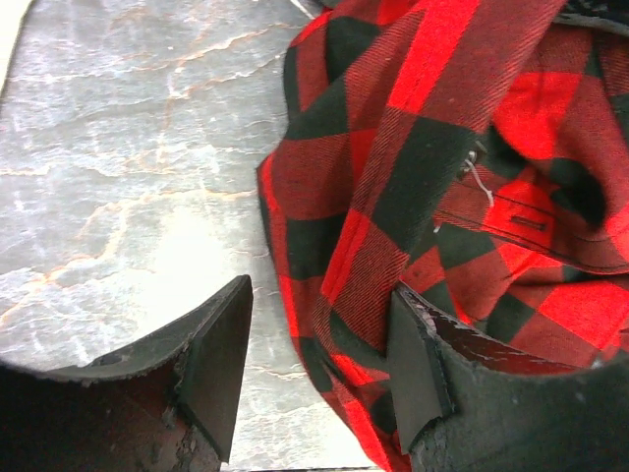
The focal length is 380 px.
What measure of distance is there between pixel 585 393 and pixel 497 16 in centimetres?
10.5

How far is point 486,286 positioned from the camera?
237 mm

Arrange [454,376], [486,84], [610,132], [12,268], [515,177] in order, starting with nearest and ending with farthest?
1. [454,376]
2. [486,84]
3. [610,132]
4. [515,177]
5. [12,268]

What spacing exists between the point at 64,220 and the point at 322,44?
183 millimetres

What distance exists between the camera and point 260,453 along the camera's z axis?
9.81 inches

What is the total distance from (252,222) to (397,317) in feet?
0.495

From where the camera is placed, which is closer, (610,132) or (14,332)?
(610,132)

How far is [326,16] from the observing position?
20.0 centimetres

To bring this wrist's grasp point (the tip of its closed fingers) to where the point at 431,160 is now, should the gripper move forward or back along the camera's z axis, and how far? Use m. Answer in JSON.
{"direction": "back", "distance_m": 0.031}

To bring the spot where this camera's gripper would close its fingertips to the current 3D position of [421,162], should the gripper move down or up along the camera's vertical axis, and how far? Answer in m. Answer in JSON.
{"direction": "up", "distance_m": 0.042}

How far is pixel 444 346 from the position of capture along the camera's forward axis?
0.269ft

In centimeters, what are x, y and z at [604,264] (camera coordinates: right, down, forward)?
(11.2, 1.1, 15.0)

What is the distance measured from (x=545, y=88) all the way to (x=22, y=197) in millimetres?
278

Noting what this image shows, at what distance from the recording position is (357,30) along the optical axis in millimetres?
201

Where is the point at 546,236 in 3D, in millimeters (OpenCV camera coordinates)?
(101, 0, 170)

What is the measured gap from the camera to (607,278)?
8.90 inches

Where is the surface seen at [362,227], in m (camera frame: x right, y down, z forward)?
(0.015, -0.003, 0.140)

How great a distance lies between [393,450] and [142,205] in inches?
7.70

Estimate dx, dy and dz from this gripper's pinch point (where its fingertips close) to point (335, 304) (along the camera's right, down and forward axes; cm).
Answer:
(0.8, 0.8, 0.2)

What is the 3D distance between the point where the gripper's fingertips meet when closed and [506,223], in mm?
99

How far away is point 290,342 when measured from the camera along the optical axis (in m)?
0.252

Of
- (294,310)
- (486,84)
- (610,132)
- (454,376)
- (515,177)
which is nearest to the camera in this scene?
(454,376)

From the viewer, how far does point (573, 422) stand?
0.138ft

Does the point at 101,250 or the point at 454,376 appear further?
the point at 101,250

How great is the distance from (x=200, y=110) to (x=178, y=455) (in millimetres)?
214

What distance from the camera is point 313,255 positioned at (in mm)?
184

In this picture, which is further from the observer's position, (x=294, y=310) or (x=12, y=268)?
(x=12, y=268)
